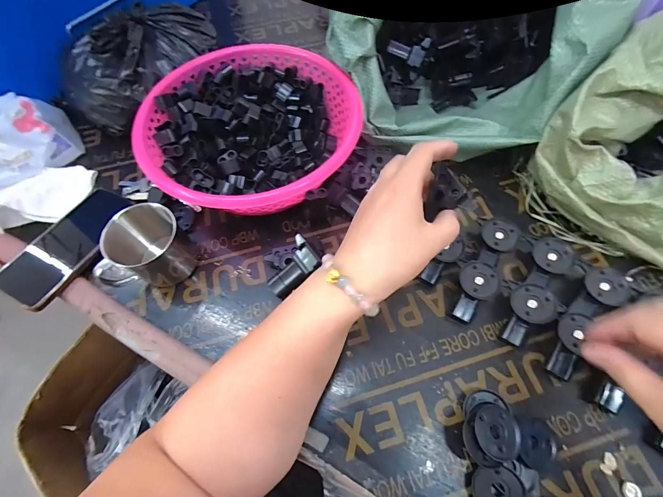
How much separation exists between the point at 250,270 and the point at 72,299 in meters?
0.20

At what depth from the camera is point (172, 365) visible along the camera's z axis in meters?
0.33

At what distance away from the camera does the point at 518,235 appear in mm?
370

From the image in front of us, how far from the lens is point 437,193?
289mm

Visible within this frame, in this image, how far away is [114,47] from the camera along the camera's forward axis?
41.4 centimetres

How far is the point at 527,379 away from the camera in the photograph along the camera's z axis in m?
0.33

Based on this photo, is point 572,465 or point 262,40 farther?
point 262,40

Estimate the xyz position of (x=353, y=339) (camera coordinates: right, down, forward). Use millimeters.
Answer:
(24, 99, 349)

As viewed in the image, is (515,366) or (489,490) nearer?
(489,490)

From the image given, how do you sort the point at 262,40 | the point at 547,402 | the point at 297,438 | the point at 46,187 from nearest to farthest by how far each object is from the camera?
the point at 297,438 → the point at 547,402 → the point at 46,187 → the point at 262,40

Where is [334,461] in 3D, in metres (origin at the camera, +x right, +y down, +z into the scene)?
(0.003, 0.200, 0.300)

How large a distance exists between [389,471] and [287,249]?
0.24 meters

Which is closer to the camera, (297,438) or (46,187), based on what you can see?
(297,438)

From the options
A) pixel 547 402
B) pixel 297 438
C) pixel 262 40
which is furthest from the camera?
pixel 262 40

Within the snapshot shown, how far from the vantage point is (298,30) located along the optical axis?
613 millimetres

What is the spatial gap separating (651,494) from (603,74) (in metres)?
0.40

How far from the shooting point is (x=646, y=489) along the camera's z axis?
28.1 cm

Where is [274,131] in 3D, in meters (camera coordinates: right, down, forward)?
(-0.078, -0.159, 0.434)

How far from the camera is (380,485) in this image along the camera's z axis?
11.46 inches

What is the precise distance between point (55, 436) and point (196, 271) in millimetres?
482

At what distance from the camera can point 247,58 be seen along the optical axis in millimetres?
441

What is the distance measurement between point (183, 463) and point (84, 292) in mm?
243

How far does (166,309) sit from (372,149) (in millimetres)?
320
